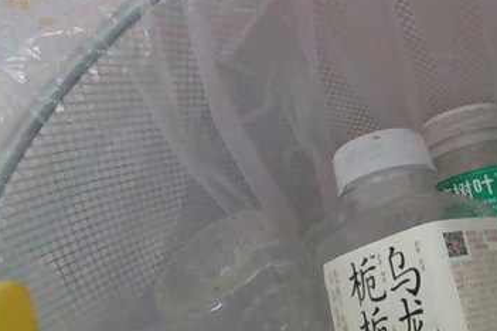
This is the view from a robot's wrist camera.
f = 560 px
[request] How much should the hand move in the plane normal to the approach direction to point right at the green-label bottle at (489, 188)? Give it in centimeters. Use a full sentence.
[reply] Aligning the claw with the green-label bottle at (489, 188) in gripper coordinates takes 7.7 centimeters to the right and 6.4 centimeters down.
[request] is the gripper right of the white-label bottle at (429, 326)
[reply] No.
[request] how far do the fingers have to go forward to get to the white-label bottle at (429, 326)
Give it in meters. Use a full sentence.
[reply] Counting only the direction the gripper points, the white-label bottle at (429, 326) is ahead of the jaw tips by 0.060 meters.
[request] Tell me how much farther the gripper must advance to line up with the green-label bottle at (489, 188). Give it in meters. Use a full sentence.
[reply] The approach-axis offset between the TCP and the green-label bottle at (489, 188) is 0.127 meters.
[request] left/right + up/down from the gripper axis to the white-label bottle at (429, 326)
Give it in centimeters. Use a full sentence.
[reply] In the gripper's own frame, pointing the fingers straight at the white-label bottle at (429, 326) calls for a shift of 3.9 centimeters to the right and 7.0 centimeters down.
